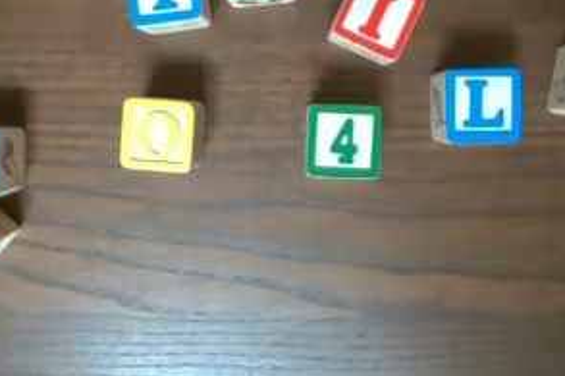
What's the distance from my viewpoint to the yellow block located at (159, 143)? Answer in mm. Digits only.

265

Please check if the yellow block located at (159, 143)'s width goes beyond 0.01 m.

Yes.

